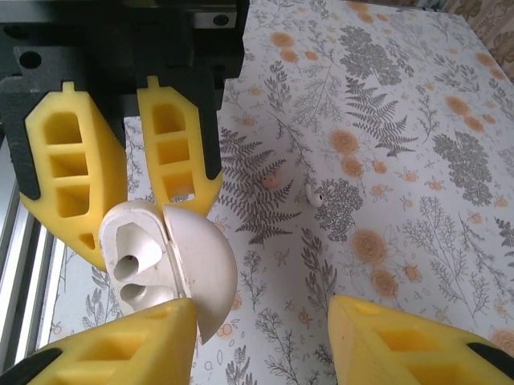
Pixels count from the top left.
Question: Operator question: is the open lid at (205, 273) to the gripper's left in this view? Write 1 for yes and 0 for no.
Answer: 1

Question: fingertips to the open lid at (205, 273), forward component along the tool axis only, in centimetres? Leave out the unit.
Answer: 0.6

